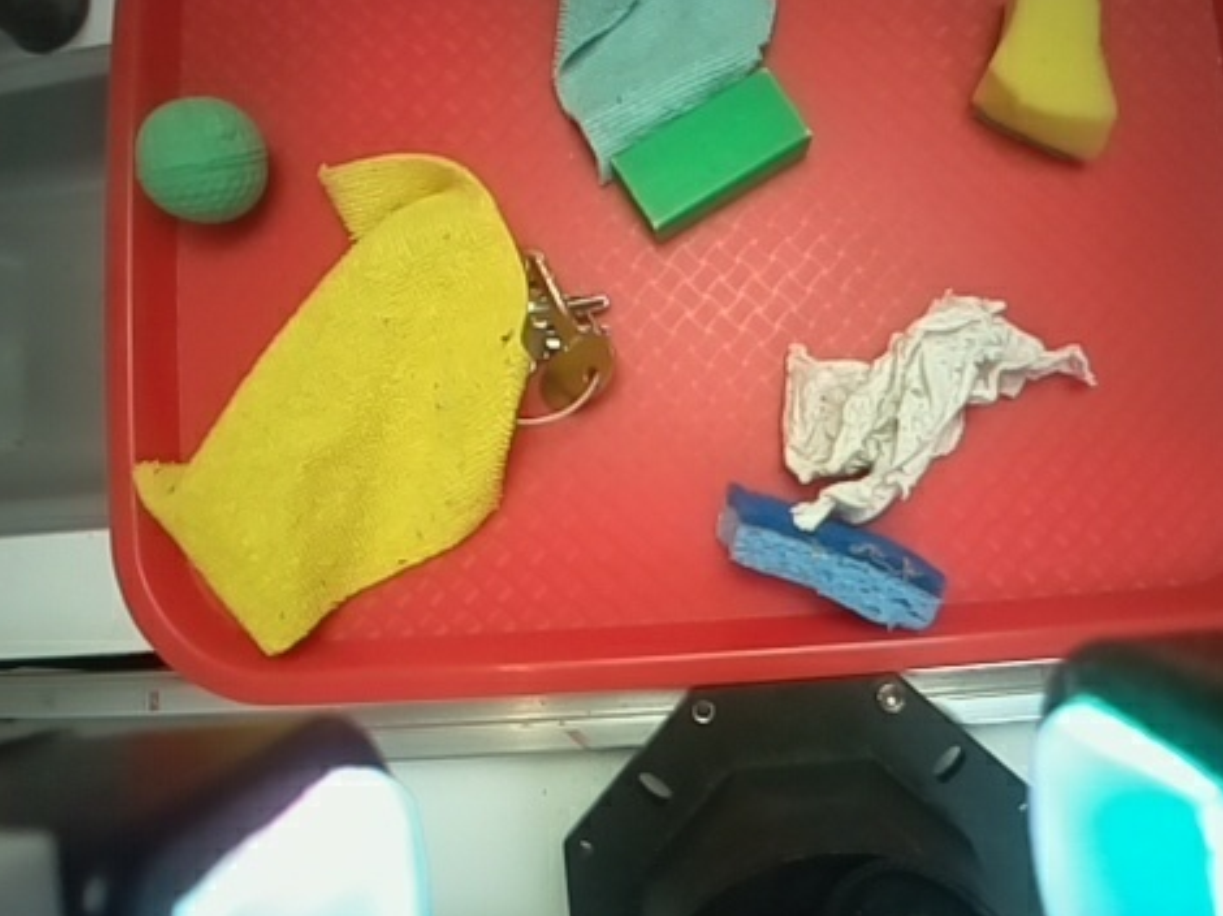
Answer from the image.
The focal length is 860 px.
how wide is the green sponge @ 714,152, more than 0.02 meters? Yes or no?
Yes
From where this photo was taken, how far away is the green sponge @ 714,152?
About 0.299 meters
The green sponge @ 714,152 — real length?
About 0.066 meters
